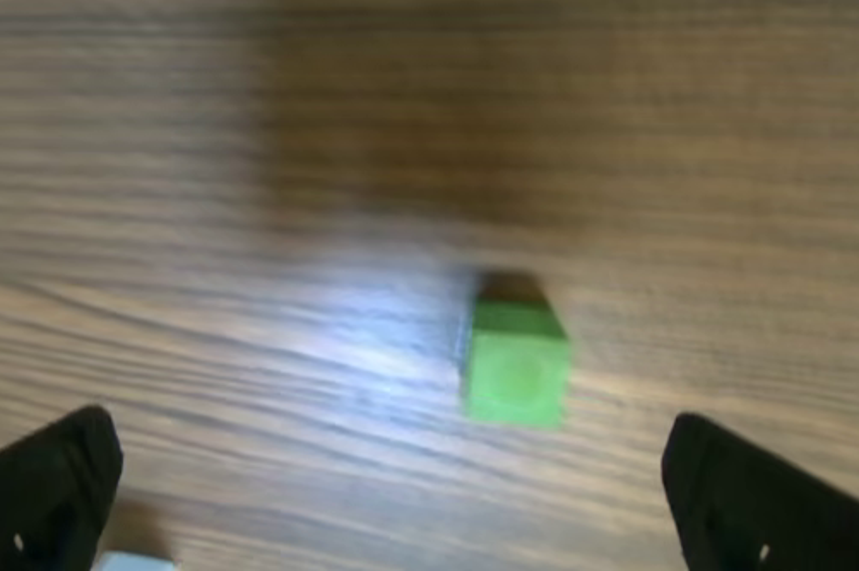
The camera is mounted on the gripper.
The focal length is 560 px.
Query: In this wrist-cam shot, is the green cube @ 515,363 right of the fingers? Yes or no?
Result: Yes.
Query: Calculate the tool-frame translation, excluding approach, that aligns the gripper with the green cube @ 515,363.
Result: 3.4 centimetres right and 2.2 centimetres down.
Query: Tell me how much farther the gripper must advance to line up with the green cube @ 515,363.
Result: Approx. 5.1 centimetres.
